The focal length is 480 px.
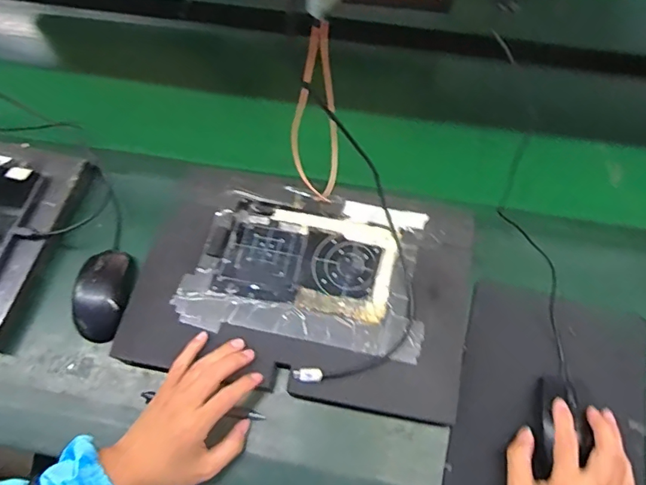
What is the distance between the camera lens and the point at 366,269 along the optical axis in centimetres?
56.8

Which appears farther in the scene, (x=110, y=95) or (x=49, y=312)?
(x=110, y=95)

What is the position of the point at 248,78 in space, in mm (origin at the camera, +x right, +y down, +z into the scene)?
(-141, -313, 920)

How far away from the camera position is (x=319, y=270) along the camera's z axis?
0.57 metres

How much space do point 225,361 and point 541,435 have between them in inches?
13.13

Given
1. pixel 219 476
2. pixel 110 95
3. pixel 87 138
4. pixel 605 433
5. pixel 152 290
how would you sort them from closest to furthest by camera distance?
pixel 605 433 → pixel 219 476 → pixel 152 290 → pixel 87 138 → pixel 110 95

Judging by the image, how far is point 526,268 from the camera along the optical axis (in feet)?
1.94

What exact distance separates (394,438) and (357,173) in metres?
0.34

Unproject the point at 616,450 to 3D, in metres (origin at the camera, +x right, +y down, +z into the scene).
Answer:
(0.275, 0.194, 0.431)

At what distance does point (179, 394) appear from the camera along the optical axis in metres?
0.49

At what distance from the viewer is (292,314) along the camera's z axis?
54.7cm

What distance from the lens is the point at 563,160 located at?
0.63 meters

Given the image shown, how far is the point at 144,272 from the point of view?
57.3 centimetres

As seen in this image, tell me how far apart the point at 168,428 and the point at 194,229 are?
229 millimetres

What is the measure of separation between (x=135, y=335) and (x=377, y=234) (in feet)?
0.99

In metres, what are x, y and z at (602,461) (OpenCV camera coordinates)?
(0.258, 0.202, 0.426)

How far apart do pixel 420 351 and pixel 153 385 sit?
29.8 centimetres

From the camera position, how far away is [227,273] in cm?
57.2

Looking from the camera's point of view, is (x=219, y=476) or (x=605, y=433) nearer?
(x=605, y=433)

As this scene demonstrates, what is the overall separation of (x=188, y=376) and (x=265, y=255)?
0.532 ft

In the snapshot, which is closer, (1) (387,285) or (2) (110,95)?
(1) (387,285)

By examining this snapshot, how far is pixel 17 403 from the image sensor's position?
0.54 m

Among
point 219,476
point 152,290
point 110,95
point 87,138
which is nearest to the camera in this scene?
point 219,476
